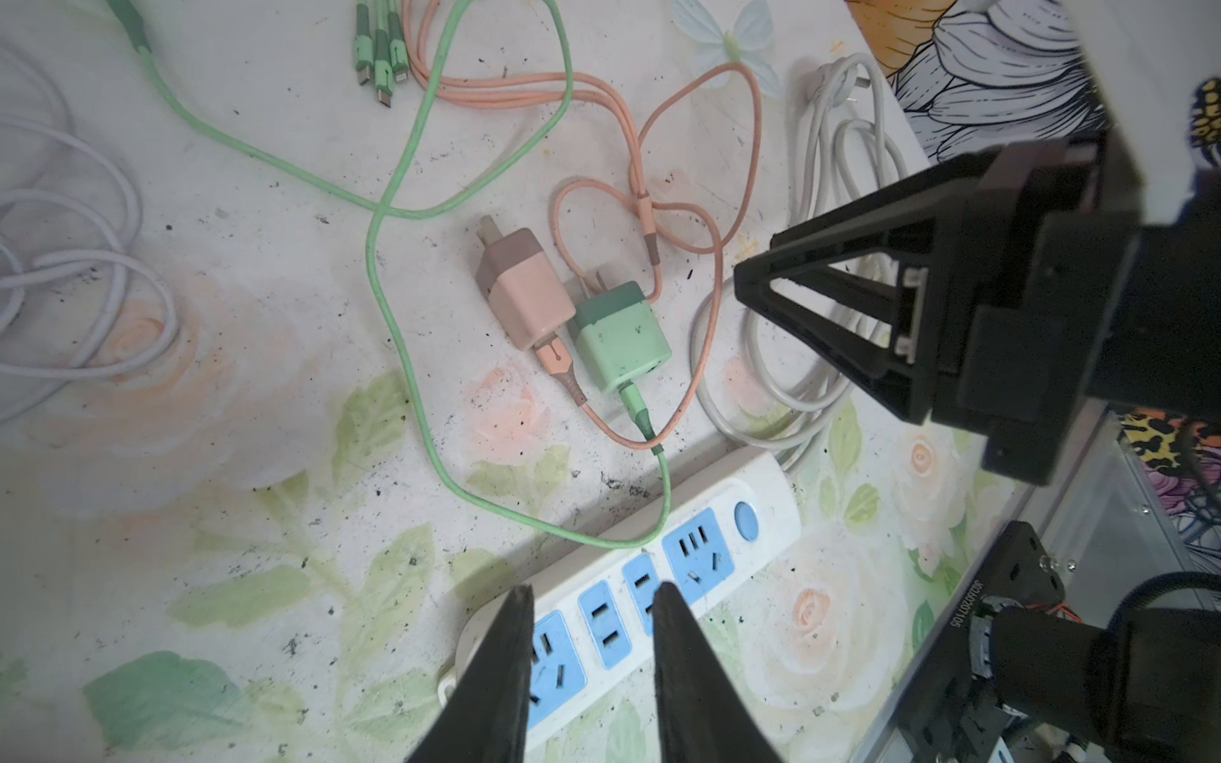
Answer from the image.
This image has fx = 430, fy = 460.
how wide the green cube-shaped charger plug is? Answer in m.
=> 0.045 m
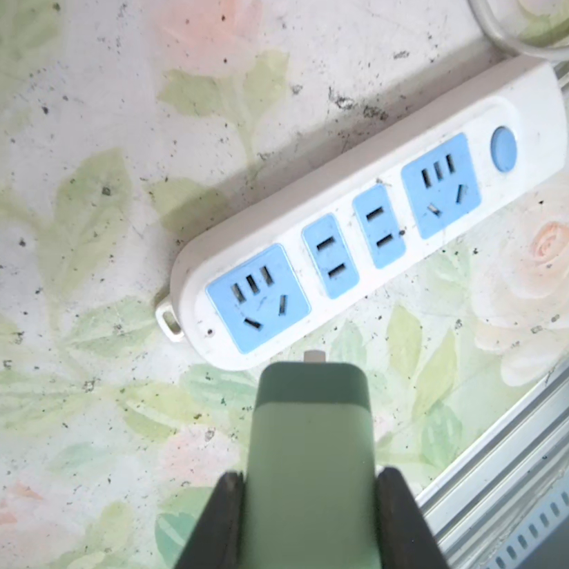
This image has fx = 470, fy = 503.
how wide the power strip is? Answer in m.
=> 0.055 m
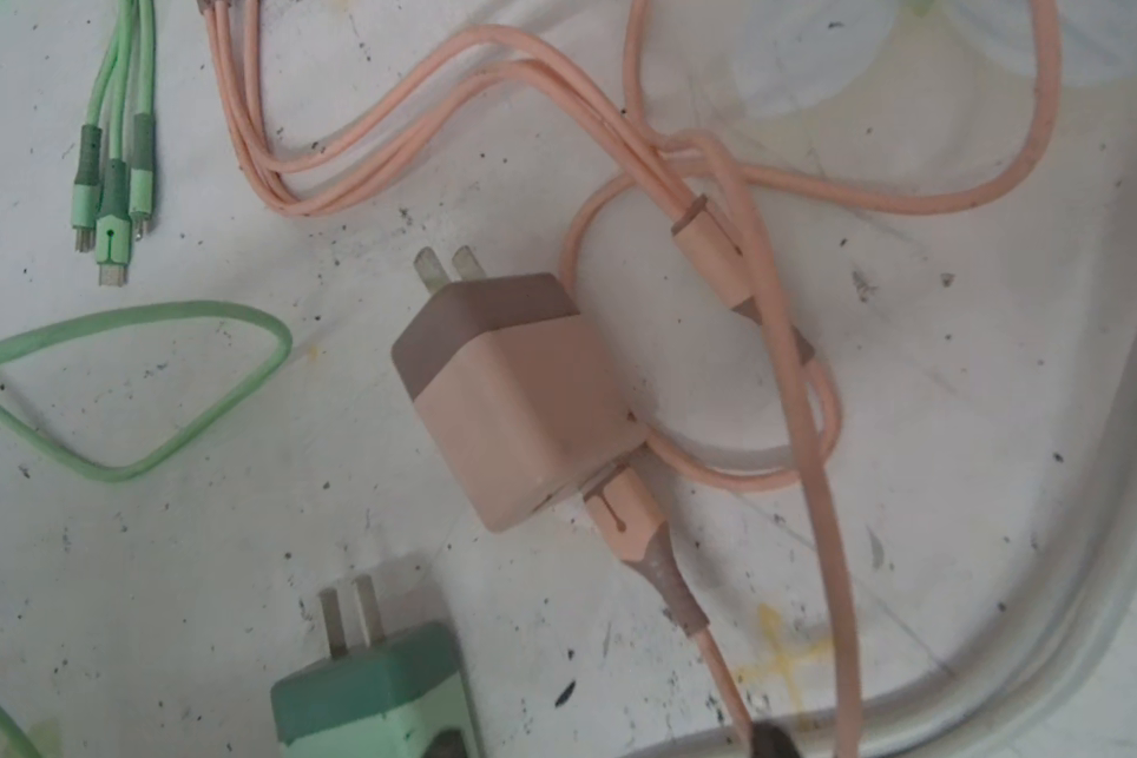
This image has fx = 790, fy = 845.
how wide the plug @ column 507, row 374 is? Answer in m.
=> 0.045 m
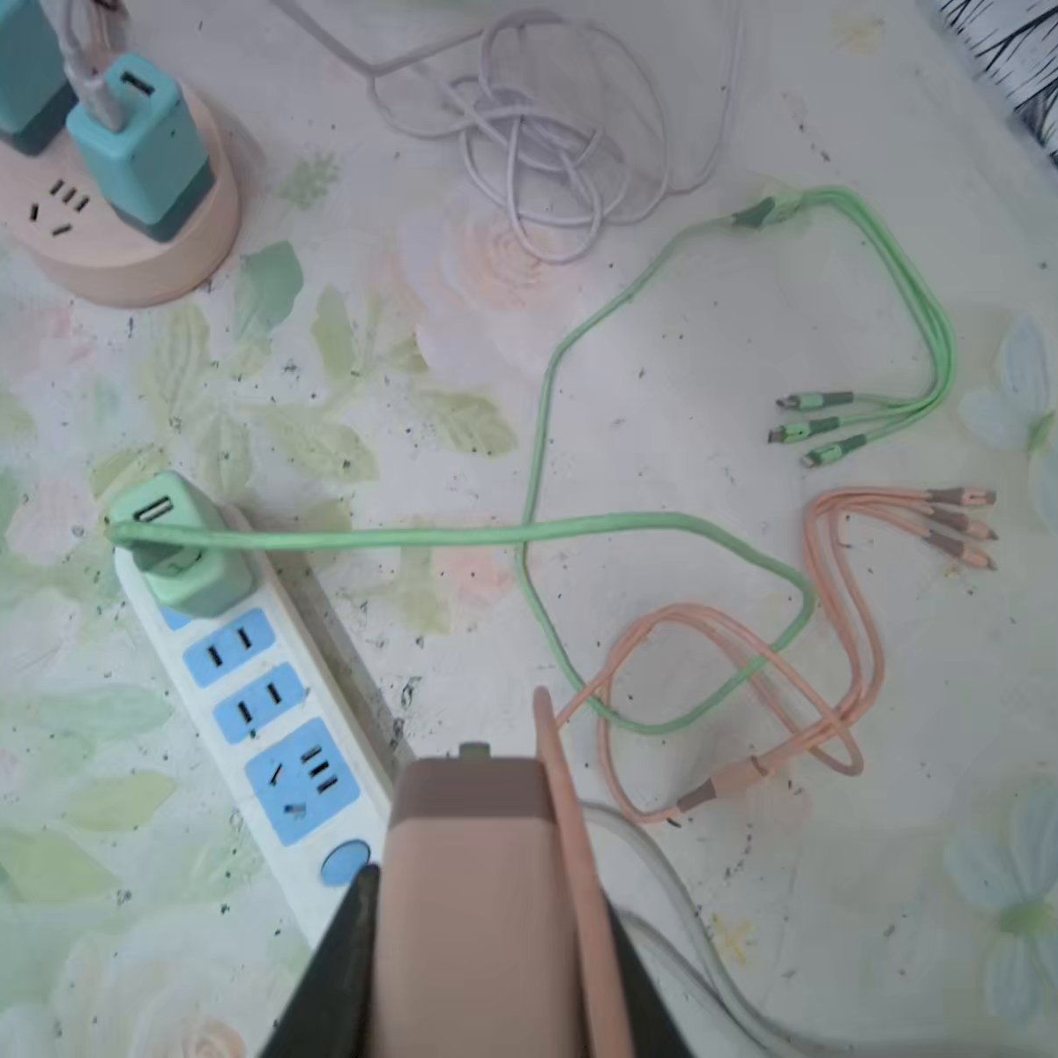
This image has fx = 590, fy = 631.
how wide the connector @ column 148, row 160 is? Answer in m.
=> 0.043 m
